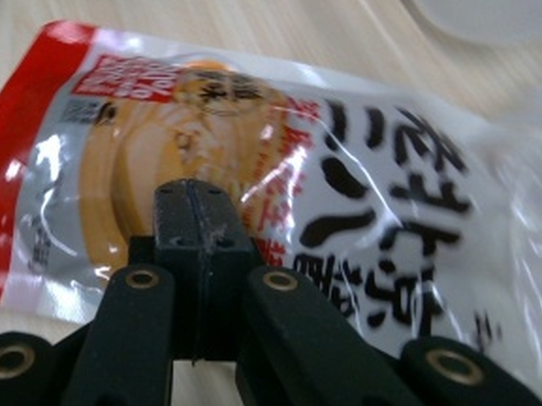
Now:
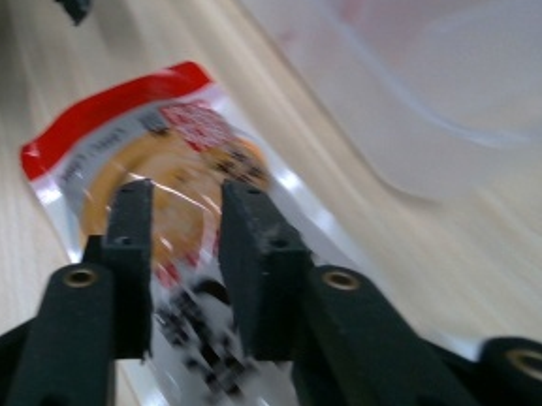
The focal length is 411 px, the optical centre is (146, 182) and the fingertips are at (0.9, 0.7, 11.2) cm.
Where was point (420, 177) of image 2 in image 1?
[476, 22]
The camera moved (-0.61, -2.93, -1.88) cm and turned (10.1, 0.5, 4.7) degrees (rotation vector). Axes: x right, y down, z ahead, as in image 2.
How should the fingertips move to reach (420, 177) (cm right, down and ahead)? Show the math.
In image 1: (476, 22)
Lens distortion: small
Corrected for the turn = (476, 22) rotated by (-10.1, -0.5, -4.7) degrees = (442, 77)
Shift in y = 77 - 177 = -100 px
Pixels from centre = 77 - 182 = -105 px
Depth = (focal length * move down - pixels from centre * move ahead) / shift = (411 * (-2.93) - (-105) * (-1.88)) / (-100) = (-1204.23 - 197.4) / (-100) = -1401.63 / (-100) = 14.0 cm
Right of the camera: about 9.5 cm
Down from the camera: about -0.2 cm
Offset = (right, down, depth) - fingertips = (9.5, -0.2, 14.0) - (0.9, 0.7, 11.2) = (8.6, -0.9, 2.8) cm
Between the fingers? no
